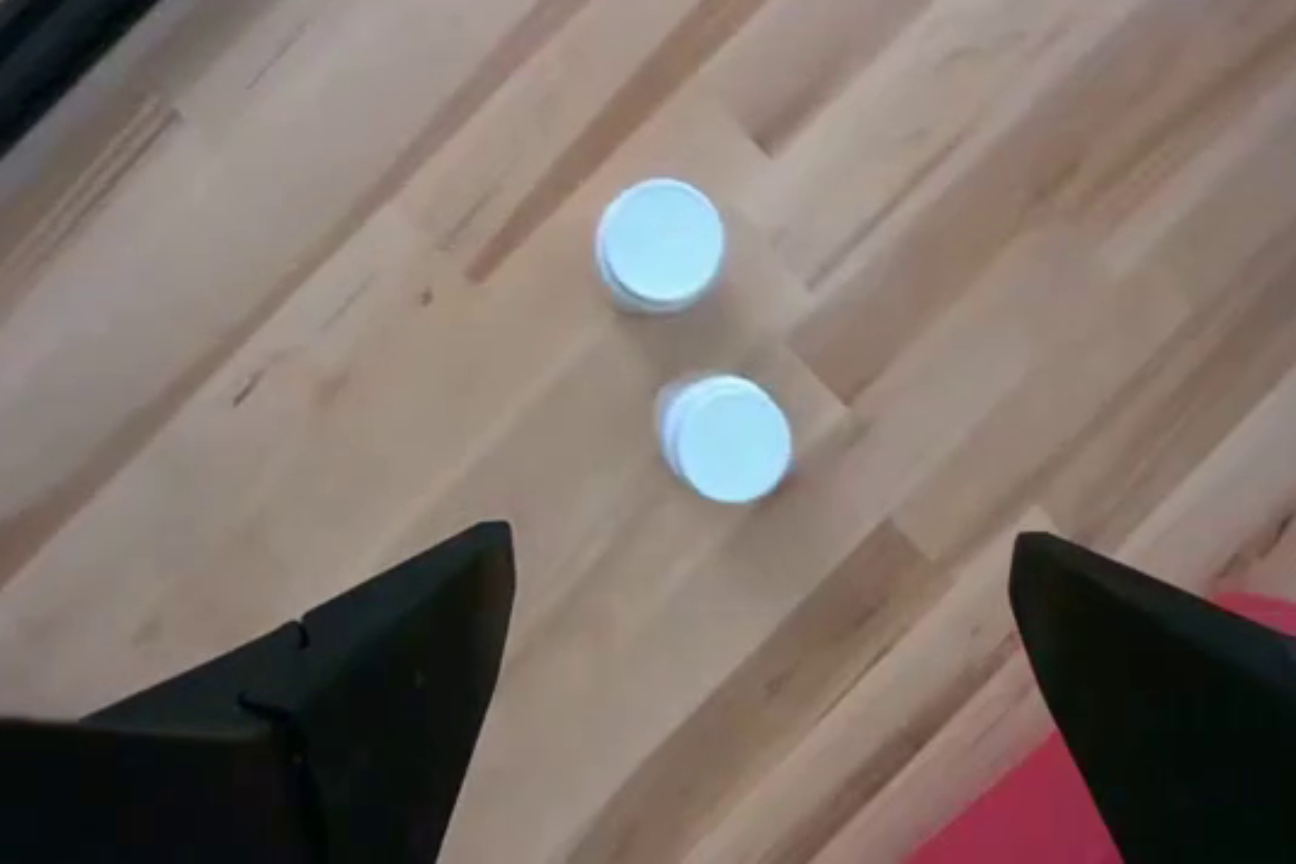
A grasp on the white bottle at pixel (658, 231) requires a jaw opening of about 3.8 cm.
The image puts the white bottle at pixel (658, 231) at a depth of 23.1 cm.
